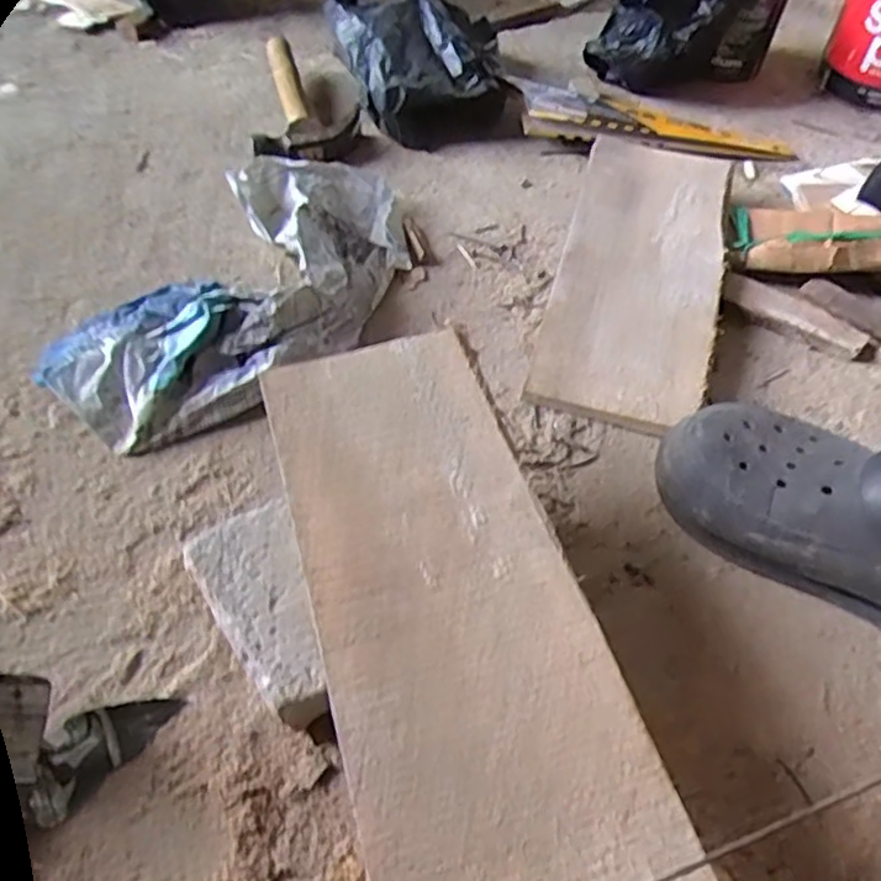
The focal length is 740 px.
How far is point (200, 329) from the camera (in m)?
0.622
